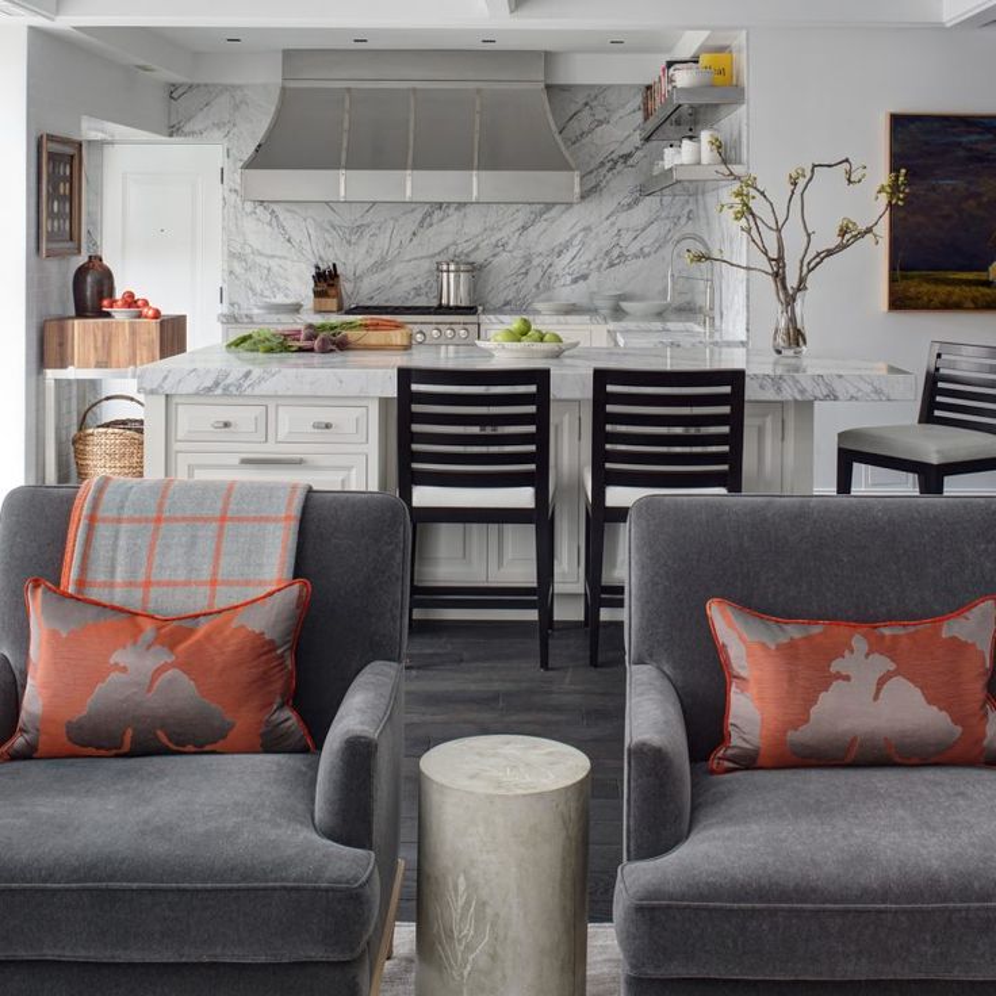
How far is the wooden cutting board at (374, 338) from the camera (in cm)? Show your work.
Edges: (347, 342), (412, 338)
Actual size ≈ 25.0 cm
Size in pixels = √((412 − 347)² + (342 − 338)²) = 65 px
Focal length ≈ 1430 px
Depth = focal length × actual size / size in pixels = 1430 × 25.0 / 65 = 550.0 cm
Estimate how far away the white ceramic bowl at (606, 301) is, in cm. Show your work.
Edges: (591, 301), (620, 301)
Actual size ≈ 17.3 cm
Size in pixels = 620 − 591 = 29 px
Depth = focal length × actual size / size in pixels = 1430 × 17.3 / 29 = 853.1 cm
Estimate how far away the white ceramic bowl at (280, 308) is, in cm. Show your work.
Edges: (257, 307), (302, 307)
Actual size ≈ 26.6 cm
Size in pixels = 302 − 257 = 45 px
Depth = focal length × actual size / size in pixels = 1430 × 26.6 / 45 = 845.3 cm
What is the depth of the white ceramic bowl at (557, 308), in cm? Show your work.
Edges: (531, 308), (577, 308)
Actual size ≈ 27.2 cm
Size in pixels = 577 − 531 = 46 px
Depth = focal length × actual size / size in pixels = 1430 × 27.2 / 46 = 845.6 cm
